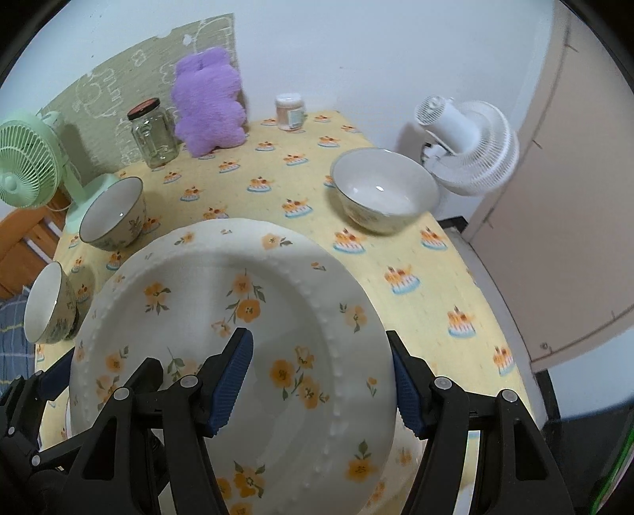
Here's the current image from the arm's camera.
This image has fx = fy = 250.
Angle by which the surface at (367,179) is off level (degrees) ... 54 degrees
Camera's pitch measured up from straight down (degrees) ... 33 degrees
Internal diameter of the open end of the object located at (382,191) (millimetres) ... 116 millimeters
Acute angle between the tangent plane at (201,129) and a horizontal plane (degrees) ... 76 degrees
